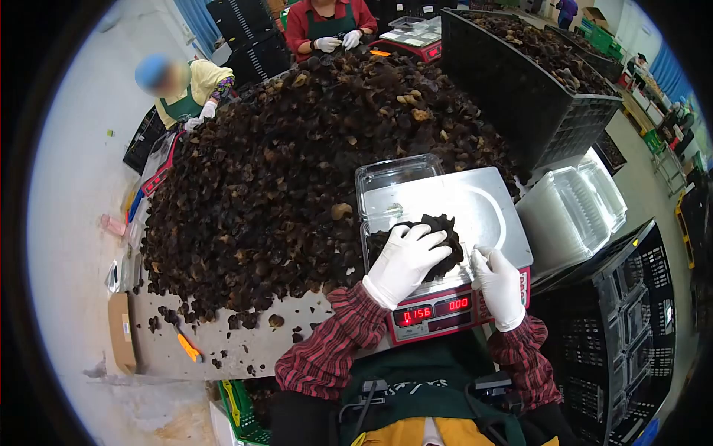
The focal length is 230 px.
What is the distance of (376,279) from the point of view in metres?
0.30

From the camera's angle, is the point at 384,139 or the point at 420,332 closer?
the point at 420,332

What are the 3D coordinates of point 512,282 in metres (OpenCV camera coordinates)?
(0.190, 0.066, 0.273)

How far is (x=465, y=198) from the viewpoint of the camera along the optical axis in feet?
1.35

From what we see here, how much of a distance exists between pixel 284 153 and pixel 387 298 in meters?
0.43

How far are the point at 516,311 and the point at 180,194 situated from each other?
2.691ft

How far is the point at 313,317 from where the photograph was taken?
0.48 meters

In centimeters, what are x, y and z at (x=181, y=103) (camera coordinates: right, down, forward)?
(-116.7, -78.3, 80.1)

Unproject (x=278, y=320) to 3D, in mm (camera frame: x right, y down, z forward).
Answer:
(-235, 205, 482)

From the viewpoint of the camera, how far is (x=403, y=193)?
438 millimetres

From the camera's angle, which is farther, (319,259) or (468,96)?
(468,96)

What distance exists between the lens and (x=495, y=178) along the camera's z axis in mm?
424

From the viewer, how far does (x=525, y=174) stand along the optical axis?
52.1cm

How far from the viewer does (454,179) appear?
1.399 feet

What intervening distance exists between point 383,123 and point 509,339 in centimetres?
48.8

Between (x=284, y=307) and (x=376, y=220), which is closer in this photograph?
(x=376, y=220)

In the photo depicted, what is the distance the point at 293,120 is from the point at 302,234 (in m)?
0.28

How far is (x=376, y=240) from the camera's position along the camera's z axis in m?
0.37

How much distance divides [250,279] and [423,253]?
17.93 inches

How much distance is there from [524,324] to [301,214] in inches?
20.29

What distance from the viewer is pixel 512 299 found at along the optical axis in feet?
0.89
